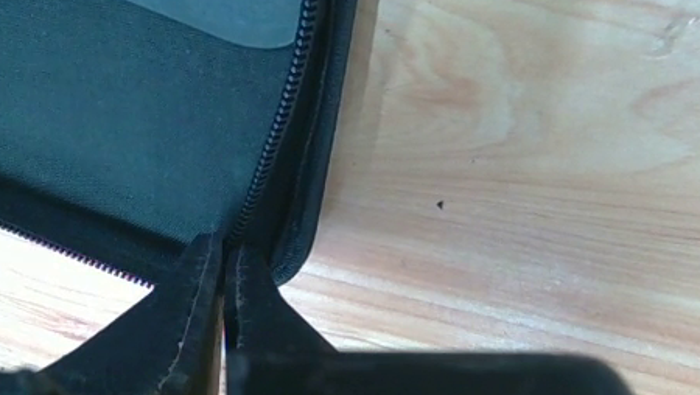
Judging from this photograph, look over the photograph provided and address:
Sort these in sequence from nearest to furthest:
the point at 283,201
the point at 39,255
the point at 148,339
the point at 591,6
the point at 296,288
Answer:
the point at 148,339 → the point at 591,6 → the point at 283,201 → the point at 296,288 → the point at 39,255

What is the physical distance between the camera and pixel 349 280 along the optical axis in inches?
6.60

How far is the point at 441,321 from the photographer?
167 mm

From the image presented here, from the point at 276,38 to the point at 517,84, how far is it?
4.6 centimetres

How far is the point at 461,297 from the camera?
161 millimetres

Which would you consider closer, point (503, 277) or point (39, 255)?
point (503, 277)

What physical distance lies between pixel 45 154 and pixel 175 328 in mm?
91

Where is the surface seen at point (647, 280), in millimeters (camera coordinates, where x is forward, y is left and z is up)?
(146, -60, -17)

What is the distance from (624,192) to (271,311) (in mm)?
77

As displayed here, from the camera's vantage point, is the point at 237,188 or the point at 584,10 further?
the point at 237,188

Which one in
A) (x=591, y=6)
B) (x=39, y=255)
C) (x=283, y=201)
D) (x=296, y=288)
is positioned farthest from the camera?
(x=39, y=255)

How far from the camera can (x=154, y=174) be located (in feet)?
0.499

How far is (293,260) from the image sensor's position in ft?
0.509

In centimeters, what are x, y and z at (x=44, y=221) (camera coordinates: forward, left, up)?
(16.5, 8.0, -0.6)

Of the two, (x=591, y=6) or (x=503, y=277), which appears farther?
(x=503, y=277)

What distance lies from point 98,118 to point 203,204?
3.1cm

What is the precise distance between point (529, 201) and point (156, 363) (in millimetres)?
90

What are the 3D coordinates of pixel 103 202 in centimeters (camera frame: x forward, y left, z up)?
(16.1, 6.2, -0.1)

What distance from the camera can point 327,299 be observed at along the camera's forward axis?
0.174 meters

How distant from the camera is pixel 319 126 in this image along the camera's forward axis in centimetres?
13.7

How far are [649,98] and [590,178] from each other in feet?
0.062

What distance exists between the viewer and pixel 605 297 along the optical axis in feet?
0.495

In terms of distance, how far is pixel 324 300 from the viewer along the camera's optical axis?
17.4cm
